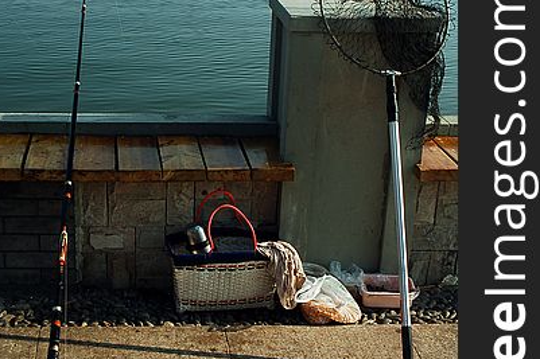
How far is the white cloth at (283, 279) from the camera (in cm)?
498.0
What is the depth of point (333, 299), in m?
5.055
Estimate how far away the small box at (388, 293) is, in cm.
524.0
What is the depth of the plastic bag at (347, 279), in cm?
533.4
